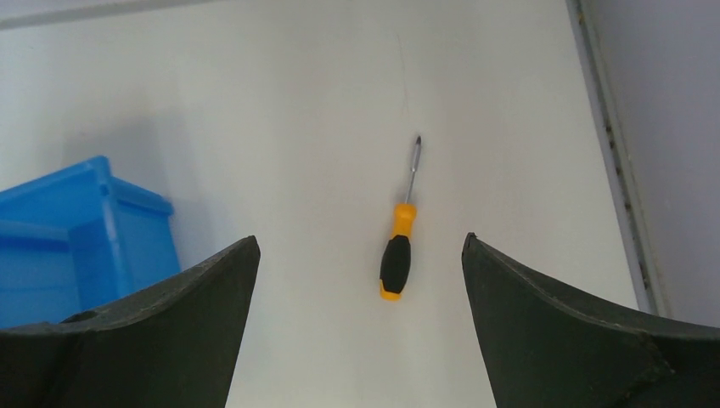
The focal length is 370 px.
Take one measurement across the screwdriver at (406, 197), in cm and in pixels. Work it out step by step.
True size ≈ 19.6 cm
Edges: (389, 300), (416, 137)
Size in pixels = √((416 - 389)² + (300 - 137)²) = 165 px
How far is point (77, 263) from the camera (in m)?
0.44
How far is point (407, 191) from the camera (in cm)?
43.3
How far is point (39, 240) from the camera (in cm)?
41.3
